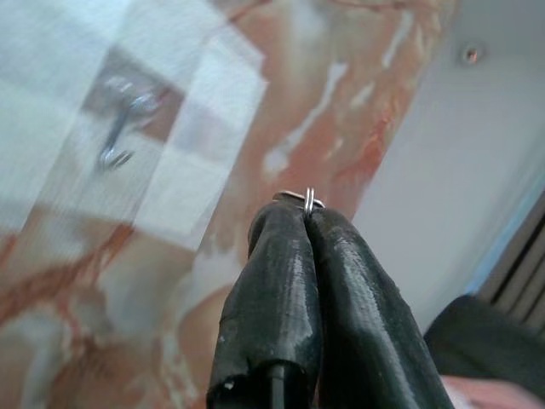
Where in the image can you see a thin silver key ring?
[308, 200]

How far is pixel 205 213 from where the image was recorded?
0.151 metres

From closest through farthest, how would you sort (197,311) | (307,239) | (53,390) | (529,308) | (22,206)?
(307,239)
(22,206)
(53,390)
(197,311)
(529,308)

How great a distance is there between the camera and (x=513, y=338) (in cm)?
81.8

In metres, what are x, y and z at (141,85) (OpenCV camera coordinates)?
(-0.043, -0.037, 0.113)

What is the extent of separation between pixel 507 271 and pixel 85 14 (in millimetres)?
1184

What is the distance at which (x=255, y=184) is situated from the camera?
16.4 cm

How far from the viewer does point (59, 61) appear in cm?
9.6

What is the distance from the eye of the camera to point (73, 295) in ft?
0.410

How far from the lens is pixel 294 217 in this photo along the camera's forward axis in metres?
0.085

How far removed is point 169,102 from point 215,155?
3.0 centimetres

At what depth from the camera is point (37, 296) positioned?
11.6cm

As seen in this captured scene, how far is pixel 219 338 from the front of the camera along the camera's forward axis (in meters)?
0.060

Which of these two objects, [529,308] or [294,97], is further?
[529,308]

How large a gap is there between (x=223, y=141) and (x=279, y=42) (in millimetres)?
48

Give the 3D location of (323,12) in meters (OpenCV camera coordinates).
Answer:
(0.024, -0.083, 0.153)

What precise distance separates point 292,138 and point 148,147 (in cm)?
7.2

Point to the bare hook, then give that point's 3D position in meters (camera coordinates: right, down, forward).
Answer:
(120, 128), at (-0.050, -0.023, 0.114)

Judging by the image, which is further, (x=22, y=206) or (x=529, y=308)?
(x=529, y=308)
